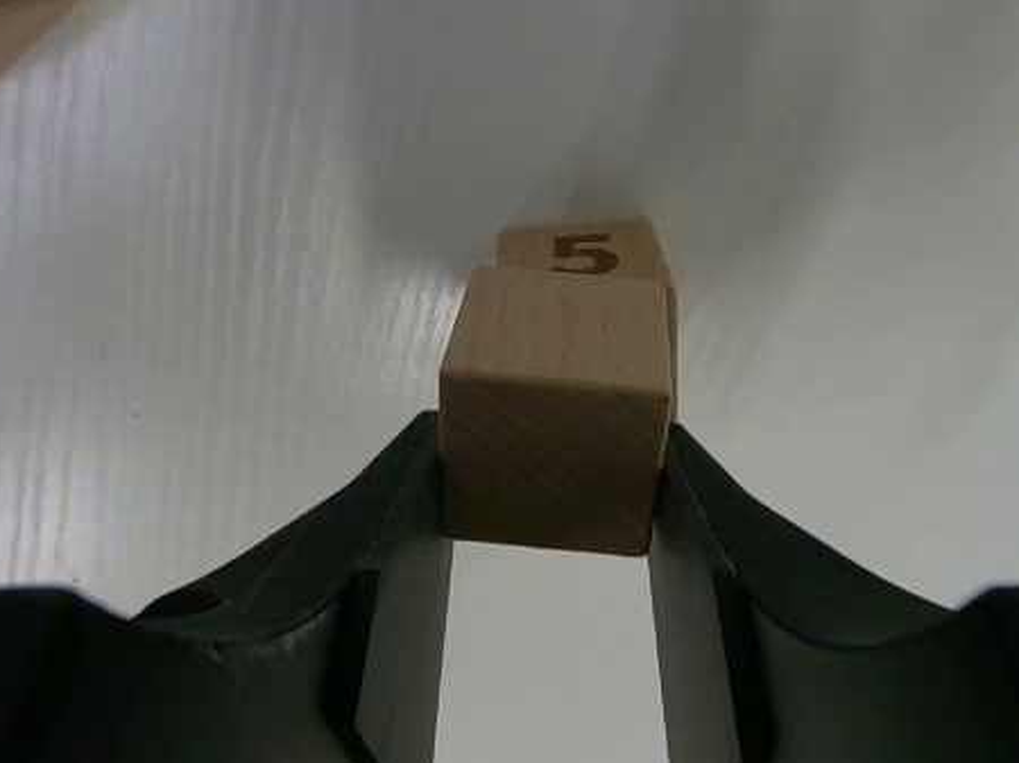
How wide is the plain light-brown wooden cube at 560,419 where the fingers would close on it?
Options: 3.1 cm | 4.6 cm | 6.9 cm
3.1 cm
